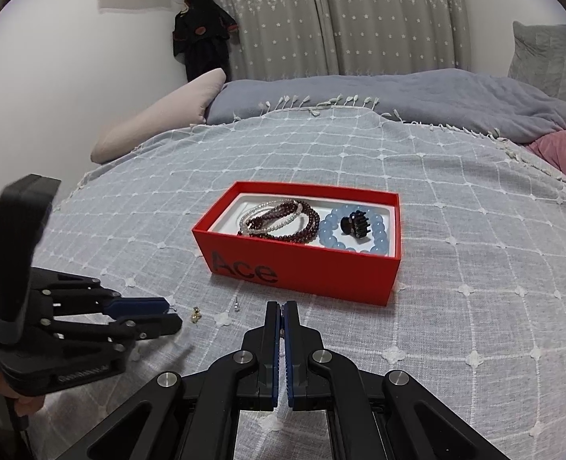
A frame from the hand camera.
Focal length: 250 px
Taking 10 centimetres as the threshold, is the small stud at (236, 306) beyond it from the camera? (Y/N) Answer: Y
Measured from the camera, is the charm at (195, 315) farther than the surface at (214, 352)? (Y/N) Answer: Y
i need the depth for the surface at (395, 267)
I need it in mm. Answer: 158 millimetres
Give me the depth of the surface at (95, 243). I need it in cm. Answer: 34.6 centimetres
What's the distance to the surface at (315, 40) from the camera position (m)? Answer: 1.670 metres
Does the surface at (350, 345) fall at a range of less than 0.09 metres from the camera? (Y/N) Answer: N
